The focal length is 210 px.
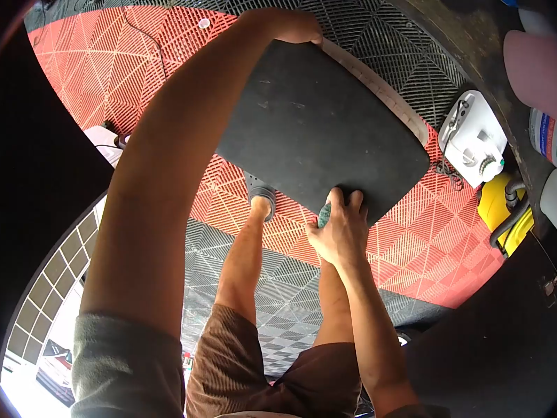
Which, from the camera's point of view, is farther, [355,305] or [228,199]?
[228,199]

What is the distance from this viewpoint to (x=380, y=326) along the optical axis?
0.239m

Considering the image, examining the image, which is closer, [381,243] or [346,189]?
[346,189]

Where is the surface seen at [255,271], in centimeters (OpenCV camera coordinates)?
(-6.0, 16.2, 53.4)

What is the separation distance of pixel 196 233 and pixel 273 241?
37.2 cm

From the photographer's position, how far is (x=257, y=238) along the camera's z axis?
0.607m

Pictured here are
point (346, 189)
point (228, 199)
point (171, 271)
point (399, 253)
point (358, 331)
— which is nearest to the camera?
point (171, 271)

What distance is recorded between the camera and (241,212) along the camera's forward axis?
858 mm

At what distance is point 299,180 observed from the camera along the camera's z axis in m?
0.343

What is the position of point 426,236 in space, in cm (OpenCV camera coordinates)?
(69.8, 12.2, 83.1)

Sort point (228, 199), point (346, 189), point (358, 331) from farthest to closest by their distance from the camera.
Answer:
point (228, 199)
point (346, 189)
point (358, 331)

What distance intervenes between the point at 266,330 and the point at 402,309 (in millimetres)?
1088

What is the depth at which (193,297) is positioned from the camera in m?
1.373

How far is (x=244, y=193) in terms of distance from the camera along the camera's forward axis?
796mm

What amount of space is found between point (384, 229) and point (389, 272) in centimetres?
33.4

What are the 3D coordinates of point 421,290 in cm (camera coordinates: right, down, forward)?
(91.5, 51.5, 107.4)

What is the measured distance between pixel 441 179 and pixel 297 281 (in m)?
0.870

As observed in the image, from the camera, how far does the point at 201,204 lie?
0.849 meters

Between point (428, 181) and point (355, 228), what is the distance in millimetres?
612

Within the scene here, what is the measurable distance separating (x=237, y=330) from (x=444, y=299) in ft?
5.316

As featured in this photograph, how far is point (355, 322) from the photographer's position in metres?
0.270

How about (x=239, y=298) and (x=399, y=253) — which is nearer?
(x=239, y=298)

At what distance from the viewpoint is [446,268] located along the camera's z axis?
0.946m
